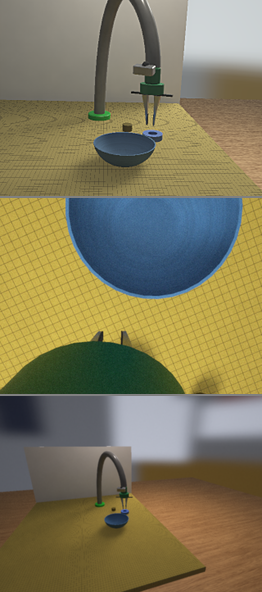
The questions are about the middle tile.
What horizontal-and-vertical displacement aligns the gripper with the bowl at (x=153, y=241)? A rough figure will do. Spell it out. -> five centimetres to the right and nine centimetres up
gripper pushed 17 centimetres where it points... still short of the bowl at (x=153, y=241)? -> no
